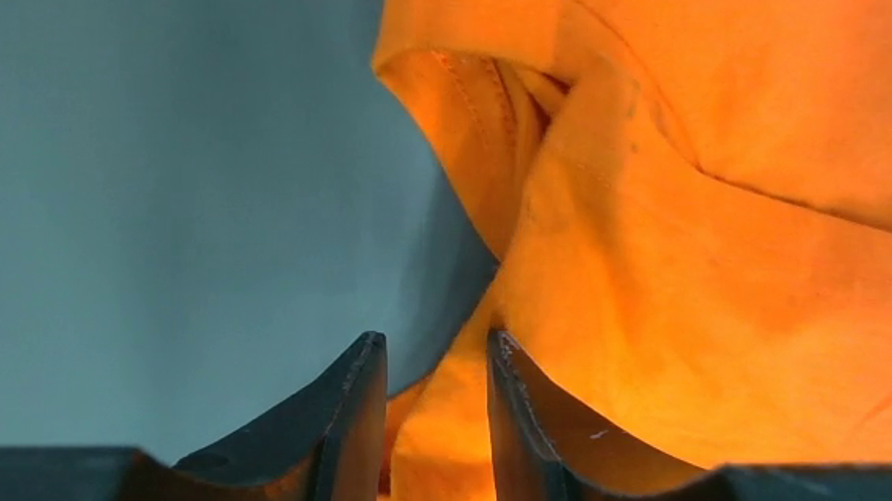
<question>The orange cloth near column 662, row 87 is on the left or the right of the end effector?</question>
<answer>right</answer>
<question>The orange cloth: how far in front of the fingers, along the direction the hand points? A rough figure will do.</question>
<answer>4 cm</answer>
